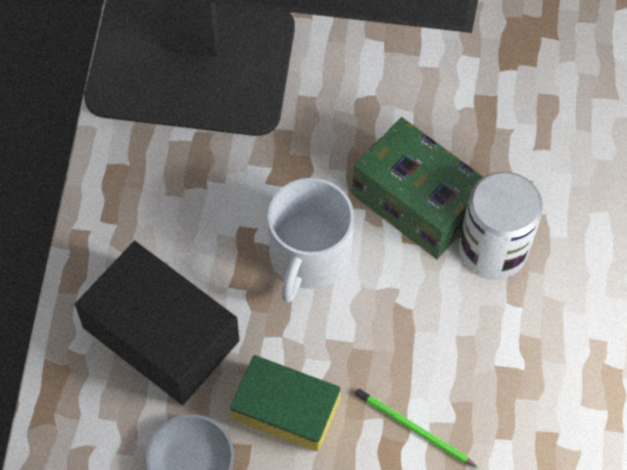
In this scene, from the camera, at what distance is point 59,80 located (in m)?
2.40

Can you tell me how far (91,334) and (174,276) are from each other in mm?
115

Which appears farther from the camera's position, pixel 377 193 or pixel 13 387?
pixel 13 387

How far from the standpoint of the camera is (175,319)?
4.803 feet

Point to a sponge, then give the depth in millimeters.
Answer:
(285, 402), 1460 millimeters

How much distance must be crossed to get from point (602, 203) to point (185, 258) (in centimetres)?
45.4

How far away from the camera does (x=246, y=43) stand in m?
1.67

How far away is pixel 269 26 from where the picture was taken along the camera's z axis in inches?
66.22

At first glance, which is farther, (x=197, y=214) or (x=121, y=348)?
(x=197, y=214)

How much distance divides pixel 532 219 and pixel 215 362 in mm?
350

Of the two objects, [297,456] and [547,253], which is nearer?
[297,456]

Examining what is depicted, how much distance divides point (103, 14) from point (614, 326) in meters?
0.67

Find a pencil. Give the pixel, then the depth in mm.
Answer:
(414, 427), 1478 mm

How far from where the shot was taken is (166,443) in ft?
4.82

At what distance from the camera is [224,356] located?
1.51 meters

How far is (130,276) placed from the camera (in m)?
1.48

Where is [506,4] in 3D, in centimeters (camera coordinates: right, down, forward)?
(22.4, -26.7, 171.0)

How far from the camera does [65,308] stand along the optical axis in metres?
1.54

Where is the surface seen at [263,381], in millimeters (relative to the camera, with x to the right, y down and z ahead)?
(-50, 146, 1469)
